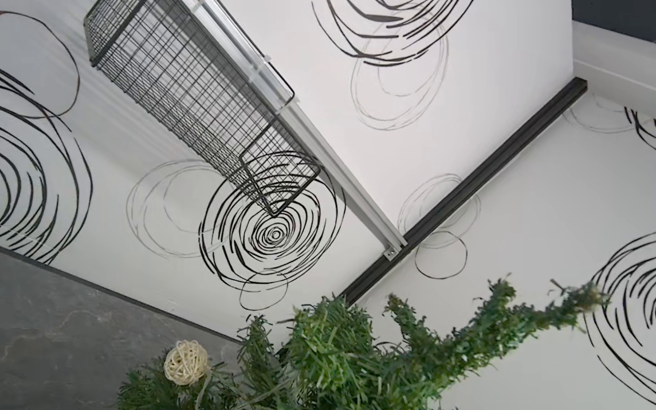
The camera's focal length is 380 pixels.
> How much distance lies between the surface at column 454, row 305 and the surface at column 540, row 164, point to point? (in mm)
359
> Find out if the surface at column 364, row 156 is farther than 1500 millimetres from the camera
no
> Looking at this photo, is the surface at column 349, row 201 farther from the camera than the surface at column 127, row 61?
yes
> How far is the surface at column 540, row 164 from me, looking through this camera? (in mm)
944
> Depth to the surface at column 454, row 305, please. (in mm)
878
> Depth estimate for the surface at column 191, row 74, please. (in mm)
513
> i need the depth for the surface at column 466, row 147
(in mm)
919
> Give an estimate of the distance between the surface at column 191, row 74 and the surface at column 364, row 156. (in mm)
378
